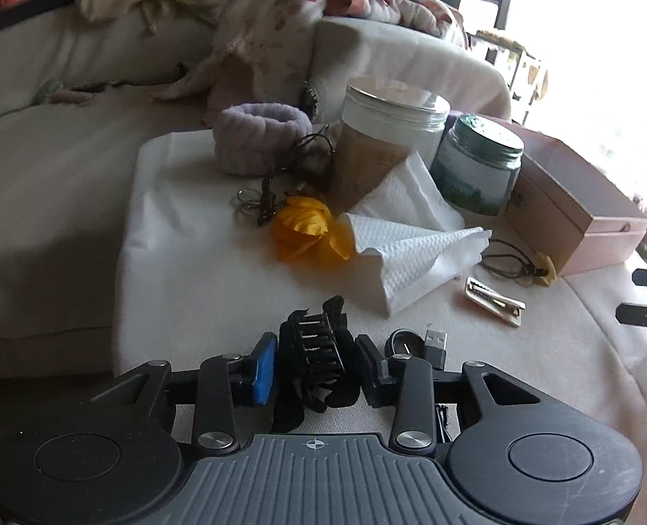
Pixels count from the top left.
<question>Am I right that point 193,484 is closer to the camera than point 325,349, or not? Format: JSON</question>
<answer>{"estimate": true}</answer>
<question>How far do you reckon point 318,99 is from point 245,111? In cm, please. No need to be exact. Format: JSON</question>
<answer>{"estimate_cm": 9}</answer>
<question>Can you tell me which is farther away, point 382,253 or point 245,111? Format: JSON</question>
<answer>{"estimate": "point 245,111"}</answer>
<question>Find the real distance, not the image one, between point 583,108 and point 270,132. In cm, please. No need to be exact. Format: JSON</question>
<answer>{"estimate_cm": 241}</answer>
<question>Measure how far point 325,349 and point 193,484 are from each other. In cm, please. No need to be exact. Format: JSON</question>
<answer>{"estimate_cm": 8}</answer>
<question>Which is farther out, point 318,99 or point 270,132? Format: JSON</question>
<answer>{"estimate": "point 318,99"}</answer>
